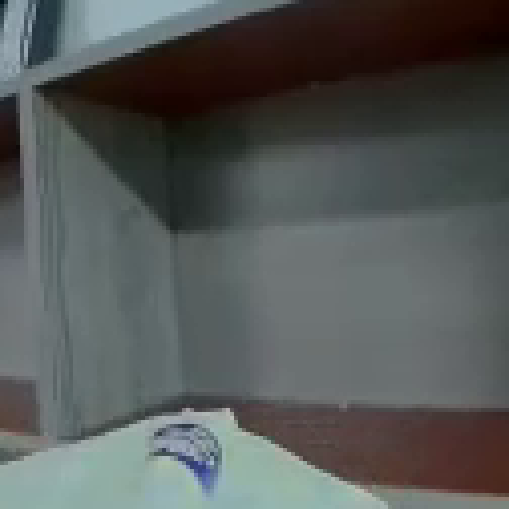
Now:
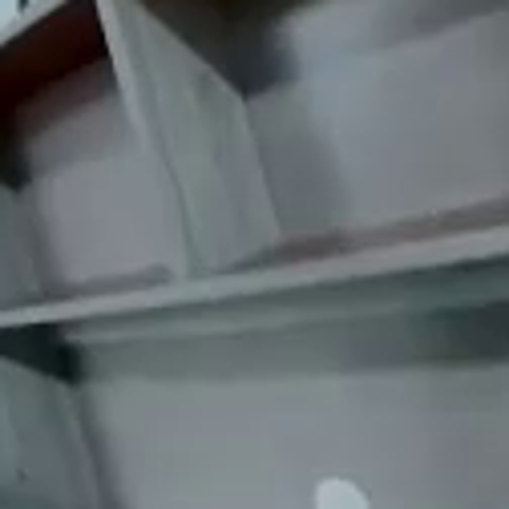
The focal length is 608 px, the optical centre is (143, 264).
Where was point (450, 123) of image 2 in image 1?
[384, 315]
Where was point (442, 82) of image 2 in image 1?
[384, 269]
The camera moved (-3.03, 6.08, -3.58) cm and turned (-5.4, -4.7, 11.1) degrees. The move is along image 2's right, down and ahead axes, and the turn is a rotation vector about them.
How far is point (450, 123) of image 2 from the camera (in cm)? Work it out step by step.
Match in image 1: (384, 315)
Lens distortion: too large to triangulate
Estimated depth ≈ 37.3 cm
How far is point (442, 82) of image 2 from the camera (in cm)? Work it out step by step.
Match in image 1: (384, 269)
Lens distortion: too large to triangulate
Estimated depth ≈ 37.0 cm
